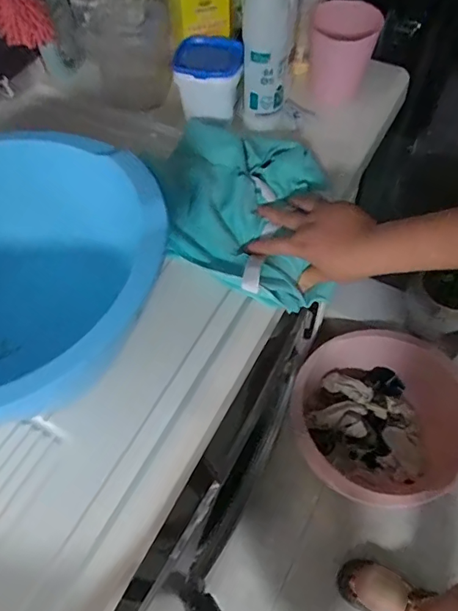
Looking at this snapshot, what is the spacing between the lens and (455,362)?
1330 mm

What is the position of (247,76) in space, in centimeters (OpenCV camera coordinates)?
(2.5, -31.2, 64.2)

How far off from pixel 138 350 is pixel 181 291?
8.8cm

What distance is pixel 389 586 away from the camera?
3.628 feet

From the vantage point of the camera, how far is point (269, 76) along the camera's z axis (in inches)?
25.01

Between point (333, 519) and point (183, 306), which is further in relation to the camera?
point (333, 519)

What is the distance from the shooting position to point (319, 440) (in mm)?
1326

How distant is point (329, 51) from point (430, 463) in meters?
1.086

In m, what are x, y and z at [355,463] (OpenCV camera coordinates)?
(0.344, 0.431, 1.290)

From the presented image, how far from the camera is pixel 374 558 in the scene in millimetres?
1217

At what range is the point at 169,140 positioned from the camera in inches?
27.99

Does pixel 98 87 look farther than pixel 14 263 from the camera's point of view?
Yes

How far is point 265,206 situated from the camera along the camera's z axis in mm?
628

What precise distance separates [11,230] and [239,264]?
0.274m

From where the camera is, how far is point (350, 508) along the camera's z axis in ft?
4.065

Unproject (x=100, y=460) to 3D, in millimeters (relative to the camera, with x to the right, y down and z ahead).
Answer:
(-151, 183, 556)

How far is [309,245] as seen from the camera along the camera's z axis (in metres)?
0.542

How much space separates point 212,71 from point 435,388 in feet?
3.592

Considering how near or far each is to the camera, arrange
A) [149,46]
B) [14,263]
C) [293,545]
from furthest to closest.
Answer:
[293,545] > [149,46] > [14,263]

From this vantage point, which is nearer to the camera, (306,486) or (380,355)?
(306,486)

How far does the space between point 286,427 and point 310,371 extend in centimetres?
26.6

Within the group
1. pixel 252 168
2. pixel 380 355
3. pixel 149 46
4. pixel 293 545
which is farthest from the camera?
pixel 380 355

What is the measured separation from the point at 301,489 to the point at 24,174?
1024 mm
